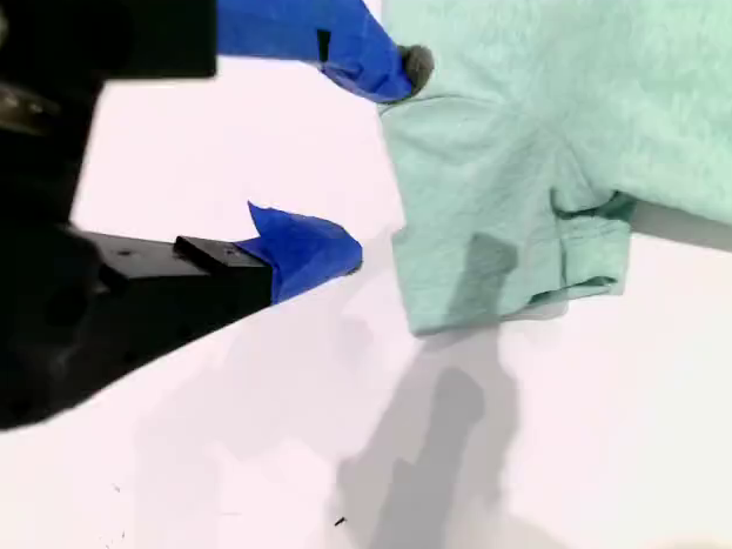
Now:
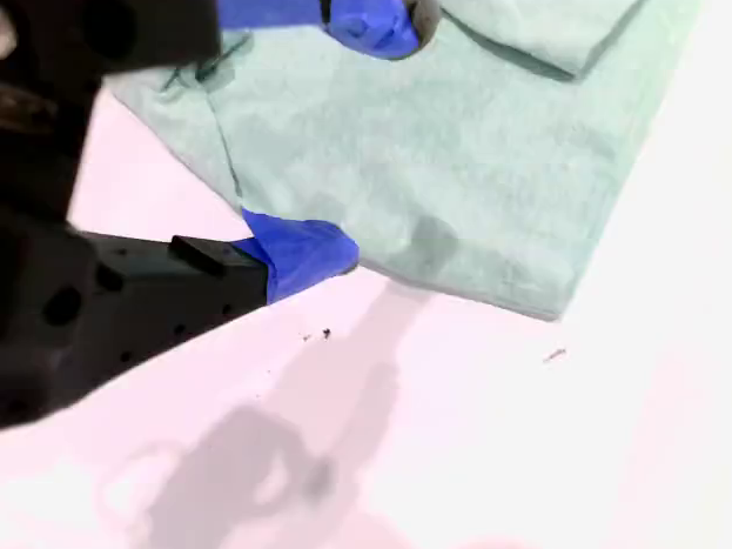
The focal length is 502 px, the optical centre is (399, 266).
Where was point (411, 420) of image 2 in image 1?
out of view
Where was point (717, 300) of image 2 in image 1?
out of view
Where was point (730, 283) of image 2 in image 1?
out of view
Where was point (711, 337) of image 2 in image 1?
out of view
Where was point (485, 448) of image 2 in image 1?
out of view
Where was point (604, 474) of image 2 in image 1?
out of view
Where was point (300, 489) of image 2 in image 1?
out of view
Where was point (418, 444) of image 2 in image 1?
out of view
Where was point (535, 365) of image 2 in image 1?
out of view
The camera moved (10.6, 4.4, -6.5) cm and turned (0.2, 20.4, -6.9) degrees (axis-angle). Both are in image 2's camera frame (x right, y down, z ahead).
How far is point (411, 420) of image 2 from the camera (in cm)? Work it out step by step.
In image 1: out of view, so can't triangulate
Depth by eye ~ 14.1 cm
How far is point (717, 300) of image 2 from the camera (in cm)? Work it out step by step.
In image 1: out of view, so can't triangulate
Depth by eye ~ 12.9 cm
